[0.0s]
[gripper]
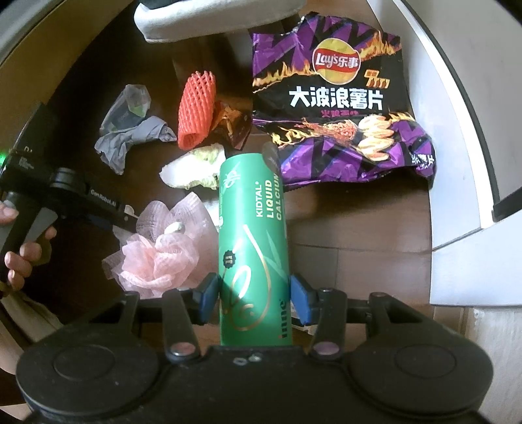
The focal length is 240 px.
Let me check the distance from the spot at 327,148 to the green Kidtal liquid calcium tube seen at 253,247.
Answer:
approximately 13.6cm
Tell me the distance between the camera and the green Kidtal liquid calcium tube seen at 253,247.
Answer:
approximately 12.9cm
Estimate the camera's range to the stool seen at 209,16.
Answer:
approximately 19.1cm
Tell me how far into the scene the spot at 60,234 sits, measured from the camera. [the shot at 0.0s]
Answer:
approximately 33.9cm
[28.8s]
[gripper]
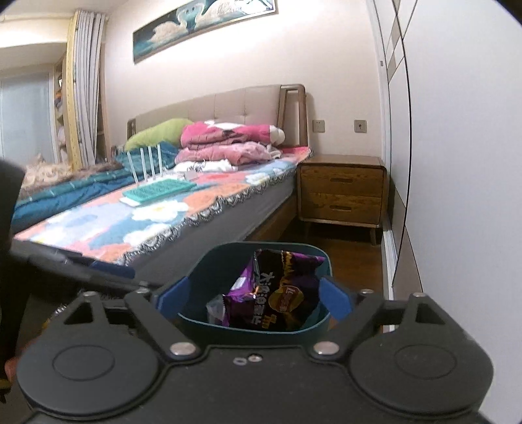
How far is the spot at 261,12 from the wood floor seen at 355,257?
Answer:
approximately 175.8cm
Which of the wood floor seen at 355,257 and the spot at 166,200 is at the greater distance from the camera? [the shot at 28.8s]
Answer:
the wood floor seen at 355,257
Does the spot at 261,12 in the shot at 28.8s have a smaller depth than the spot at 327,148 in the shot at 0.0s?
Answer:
no
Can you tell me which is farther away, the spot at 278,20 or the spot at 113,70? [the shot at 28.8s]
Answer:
the spot at 113,70
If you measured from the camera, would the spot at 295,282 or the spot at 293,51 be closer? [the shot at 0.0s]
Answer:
the spot at 295,282
